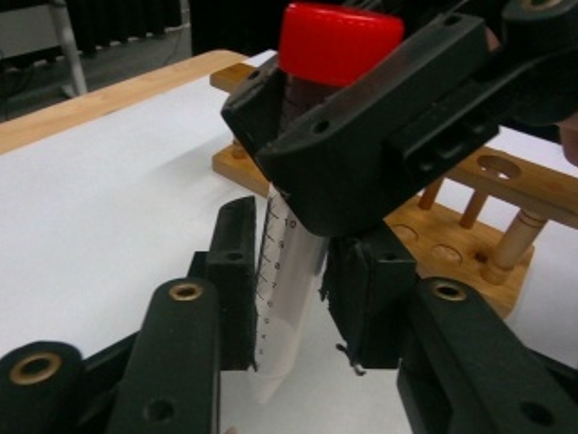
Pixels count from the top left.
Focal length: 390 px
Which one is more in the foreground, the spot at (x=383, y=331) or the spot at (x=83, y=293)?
spot at (x=383, y=331)
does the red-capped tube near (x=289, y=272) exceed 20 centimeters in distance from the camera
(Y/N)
N.
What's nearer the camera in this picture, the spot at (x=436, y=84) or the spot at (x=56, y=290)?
spot at (x=436, y=84)
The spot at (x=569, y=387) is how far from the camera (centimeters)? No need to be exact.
6
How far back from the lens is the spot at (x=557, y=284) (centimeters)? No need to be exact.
28
